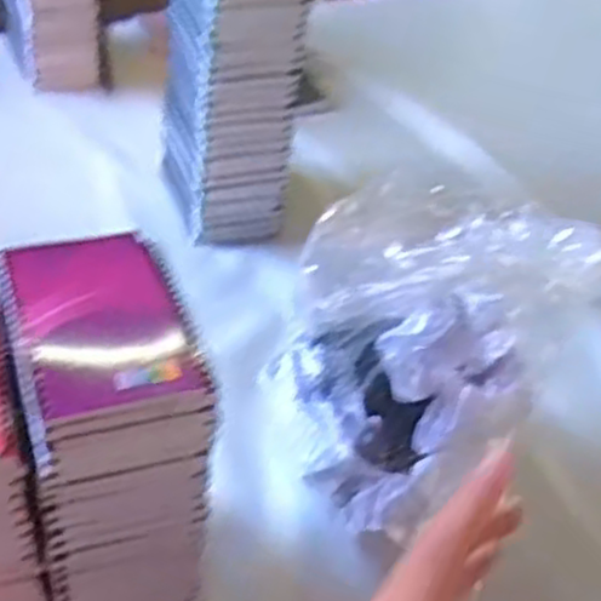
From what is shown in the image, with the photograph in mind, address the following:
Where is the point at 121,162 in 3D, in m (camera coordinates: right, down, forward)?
(-0.191, -0.147, 0.972)

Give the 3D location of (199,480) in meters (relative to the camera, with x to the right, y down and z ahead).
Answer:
(-0.056, 0.099, 0.499)

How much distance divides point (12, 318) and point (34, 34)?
662 mm

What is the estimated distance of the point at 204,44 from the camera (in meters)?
0.787

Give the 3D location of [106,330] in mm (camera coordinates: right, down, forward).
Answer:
(-101, 15, 468)

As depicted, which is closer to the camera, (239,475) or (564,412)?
(239,475)

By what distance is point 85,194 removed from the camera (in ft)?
3.040

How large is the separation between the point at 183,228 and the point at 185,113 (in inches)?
4.55

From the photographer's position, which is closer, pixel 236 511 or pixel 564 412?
pixel 236 511

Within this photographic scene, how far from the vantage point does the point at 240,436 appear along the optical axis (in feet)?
2.364

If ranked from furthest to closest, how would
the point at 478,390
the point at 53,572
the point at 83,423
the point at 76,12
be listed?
the point at 76,12
the point at 478,390
the point at 53,572
the point at 83,423

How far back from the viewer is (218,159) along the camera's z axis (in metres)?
0.857

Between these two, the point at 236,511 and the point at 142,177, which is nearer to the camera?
the point at 236,511

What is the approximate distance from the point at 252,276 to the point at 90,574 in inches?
16.37

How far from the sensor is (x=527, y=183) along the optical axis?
4.472 feet

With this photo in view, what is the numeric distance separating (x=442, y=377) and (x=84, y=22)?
26.21 inches

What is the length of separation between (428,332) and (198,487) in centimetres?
19.9

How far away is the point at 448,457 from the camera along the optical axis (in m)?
0.619

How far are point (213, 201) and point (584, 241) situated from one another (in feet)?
1.279

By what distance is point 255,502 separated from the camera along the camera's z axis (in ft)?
2.288

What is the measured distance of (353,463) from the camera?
0.628 metres

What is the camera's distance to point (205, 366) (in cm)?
46.0

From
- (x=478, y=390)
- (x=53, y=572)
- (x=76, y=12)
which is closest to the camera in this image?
(x=53, y=572)
